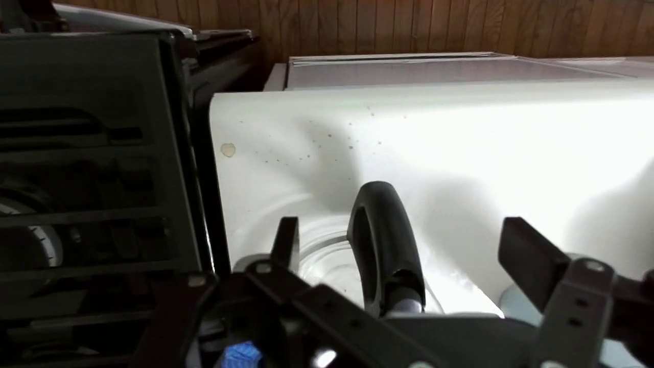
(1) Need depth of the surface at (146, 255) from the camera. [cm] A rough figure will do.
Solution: approx. 35 centimeters
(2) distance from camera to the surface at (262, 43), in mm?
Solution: approx. 1110 millimeters
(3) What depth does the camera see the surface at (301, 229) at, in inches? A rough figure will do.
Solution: approx. 14 inches
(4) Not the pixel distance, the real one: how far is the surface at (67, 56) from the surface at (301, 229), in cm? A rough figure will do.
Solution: approx. 22 centimeters
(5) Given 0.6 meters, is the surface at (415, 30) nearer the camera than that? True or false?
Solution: false
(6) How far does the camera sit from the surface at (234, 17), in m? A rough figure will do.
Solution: approx. 1.07 meters
